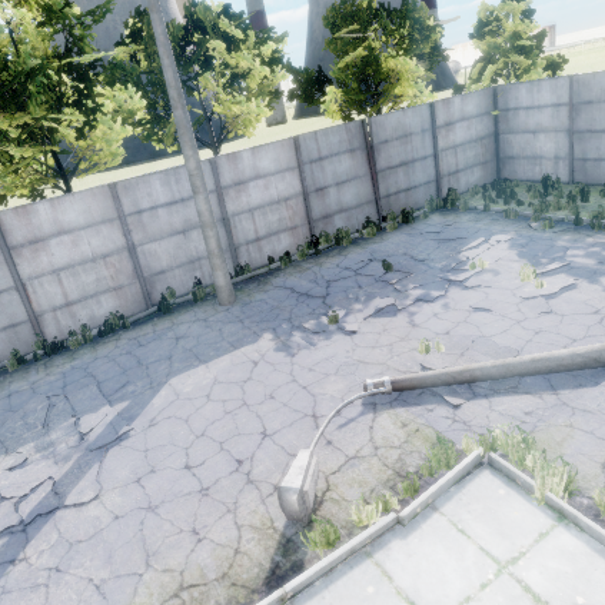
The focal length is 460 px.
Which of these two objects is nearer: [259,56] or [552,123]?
[552,123]

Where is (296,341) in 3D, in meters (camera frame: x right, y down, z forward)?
(-0.17, 0.79, 10.01)

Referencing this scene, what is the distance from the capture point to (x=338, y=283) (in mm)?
12426

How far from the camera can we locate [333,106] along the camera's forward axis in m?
20.1

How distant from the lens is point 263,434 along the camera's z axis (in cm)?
751

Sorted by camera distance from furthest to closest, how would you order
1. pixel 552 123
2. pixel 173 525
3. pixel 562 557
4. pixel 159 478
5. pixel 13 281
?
pixel 552 123 > pixel 13 281 > pixel 159 478 > pixel 173 525 > pixel 562 557

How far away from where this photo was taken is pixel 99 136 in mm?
12902

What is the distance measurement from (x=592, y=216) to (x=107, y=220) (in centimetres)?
1285

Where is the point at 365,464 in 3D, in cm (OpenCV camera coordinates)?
(83, 218, 666)

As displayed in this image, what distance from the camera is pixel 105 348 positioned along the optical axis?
11.2 metres

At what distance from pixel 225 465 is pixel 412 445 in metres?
2.73

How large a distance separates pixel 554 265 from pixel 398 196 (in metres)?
6.76

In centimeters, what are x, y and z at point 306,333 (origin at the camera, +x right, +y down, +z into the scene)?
(5, 64, 1023)

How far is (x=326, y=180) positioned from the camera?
597 inches

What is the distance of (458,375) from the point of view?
773 centimetres

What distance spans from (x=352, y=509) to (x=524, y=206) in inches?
524

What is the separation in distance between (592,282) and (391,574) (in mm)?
7923

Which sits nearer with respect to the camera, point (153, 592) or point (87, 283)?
point (153, 592)

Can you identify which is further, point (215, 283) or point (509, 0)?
point (509, 0)

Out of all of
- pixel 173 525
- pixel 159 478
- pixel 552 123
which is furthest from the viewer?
pixel 552 123

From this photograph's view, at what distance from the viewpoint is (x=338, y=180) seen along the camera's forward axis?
15382mm

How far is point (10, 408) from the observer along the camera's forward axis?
30.7 feet

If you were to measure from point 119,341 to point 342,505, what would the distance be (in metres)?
7.59
